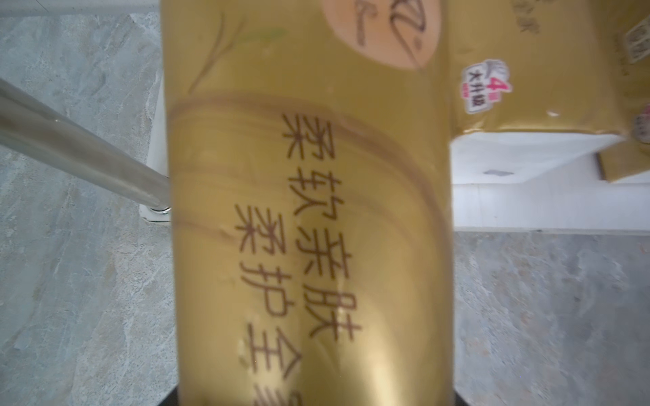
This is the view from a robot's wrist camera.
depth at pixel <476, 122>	108 mm
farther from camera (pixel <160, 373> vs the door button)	can't see any door button
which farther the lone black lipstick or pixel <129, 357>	not in frame
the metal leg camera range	108 mm
